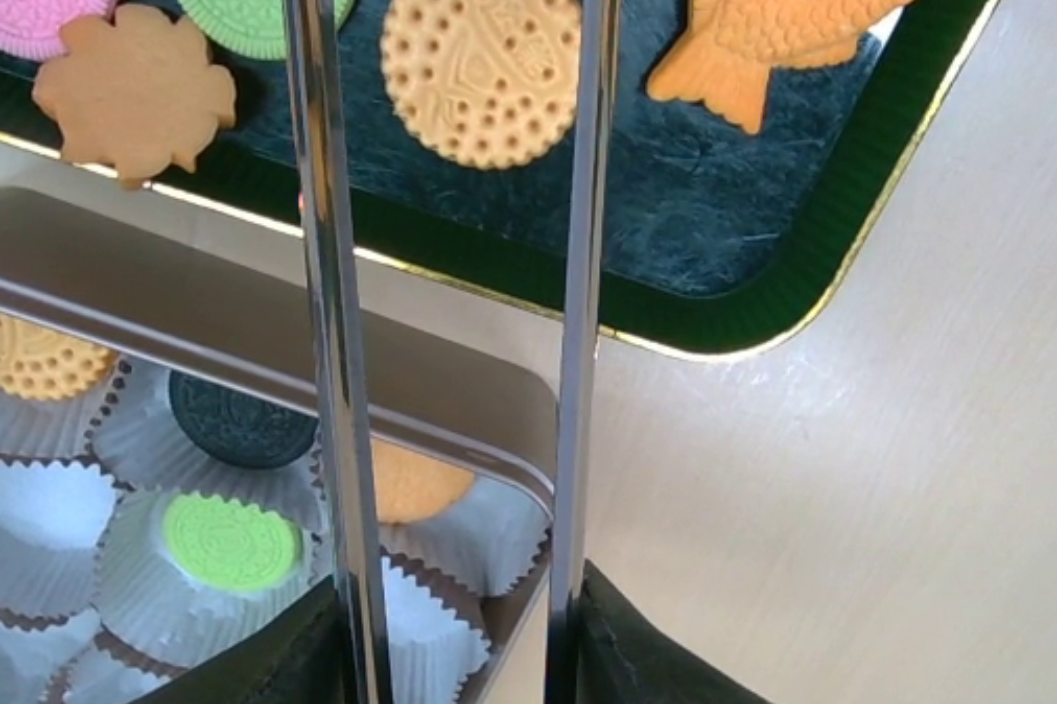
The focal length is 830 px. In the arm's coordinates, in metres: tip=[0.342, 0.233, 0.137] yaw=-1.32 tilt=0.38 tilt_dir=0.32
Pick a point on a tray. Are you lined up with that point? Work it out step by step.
Tray: pixel (702, 197)
Going straight down, the gripper lands at: (480, 427)
Error right in the image ≈ 0.057 m
Error up in the image ≈ 0.048 m
Image right, in the arm's axes = (cos(yaw), sin(yaw)) = (cos(-1.32), sin(-1.32)) = (0.248, -0.969)
Image up, in the arm's axes = (-sin(yaw), cos(yaw)) = (0.969, 0.248)
Move = error right × image right + error up × image up = 0.057 × (0.248, -0.969) + 0.048 × (0.969, 0.248) = (0.061, -0.043) m
Goal = tip + move = (0.342, 0.233) + (0.061, -0.043) = (0.403, 0.190) m
Length of the move = √(0.061² + (-0.043)²) = 0.075 m
Lined up (within 0.02 m)? 0.075 ≥ 0.02, so no
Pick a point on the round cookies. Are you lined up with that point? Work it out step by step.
Round cookies: pixel (483, 59)
Going straight down, the gripper lands at: (480, 427)
Error right in the image ≈ 0.001 m
Error up in the image ≈ 0.081 m
Image right, in the arm's axes = (cos(yaw), sin(yaw)) = (cos(-1.32), sin(-1.32)) = (0.248, -0.969)
Image up, in the arm's axes = (-sin(yaw), cos(yaw)) = (0.969, 0.248)
Move = error right × image right + error up × image up = 0.001 × (0.248, -0.969) + 0.081 × (0.969, 0.248) = (0.079, 0.019) m
Goal = tip + move = (0.342, 0.233) + (0.079, 0.019) = (0.421, 0.252) m
Length of the move = √(0.079² + 0.019²) = 0.081 m
Lined up (within 0.02 m)? 0.081 ≥ 0.02, so no
